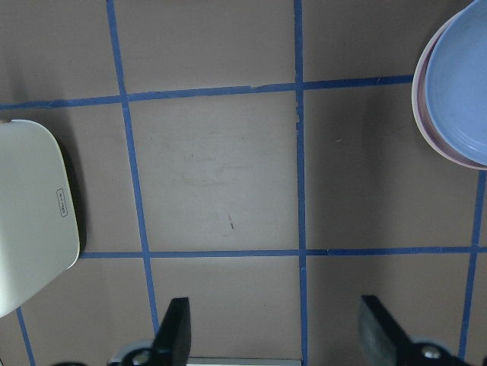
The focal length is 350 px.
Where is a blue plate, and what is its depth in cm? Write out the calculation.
Location: (455, 87)
Opposite edges: (456, 18), (456, 149)
Size in the image = 149 - 18 = 131 px
Real size ≈ 15.4 cm
Depth = focal length · real size / size in the image = 350 · 15.4 / 131 = 41.1 cm
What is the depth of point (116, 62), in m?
0.476
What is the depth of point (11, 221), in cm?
40.3
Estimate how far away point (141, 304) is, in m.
0.574
